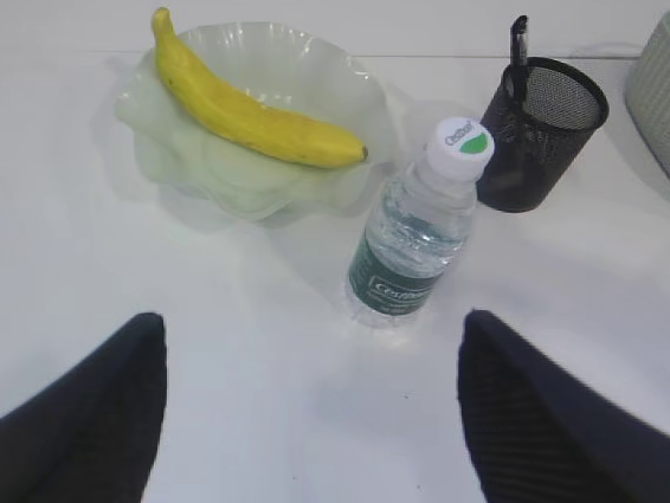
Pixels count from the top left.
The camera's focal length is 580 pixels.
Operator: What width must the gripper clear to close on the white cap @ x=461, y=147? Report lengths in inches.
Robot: 1.2 inches.
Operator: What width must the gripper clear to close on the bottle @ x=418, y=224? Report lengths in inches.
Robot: 2.1 inches.
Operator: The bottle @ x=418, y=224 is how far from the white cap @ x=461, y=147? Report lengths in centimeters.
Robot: 5.7 centimeters.
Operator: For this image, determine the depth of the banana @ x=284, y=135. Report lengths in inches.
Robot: 18.9 inches.
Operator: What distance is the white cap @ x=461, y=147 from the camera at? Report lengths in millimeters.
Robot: 292 millimeters.
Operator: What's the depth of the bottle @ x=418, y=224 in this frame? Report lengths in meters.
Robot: 0.330 meters.
